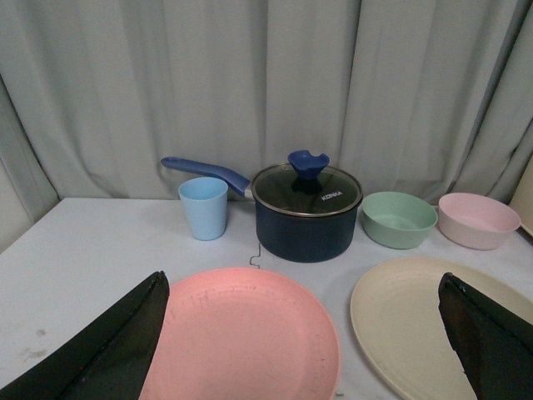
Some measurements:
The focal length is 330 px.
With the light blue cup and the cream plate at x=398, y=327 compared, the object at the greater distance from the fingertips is the light blue cup.
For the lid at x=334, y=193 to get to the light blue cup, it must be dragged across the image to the left.
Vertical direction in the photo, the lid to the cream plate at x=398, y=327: down.
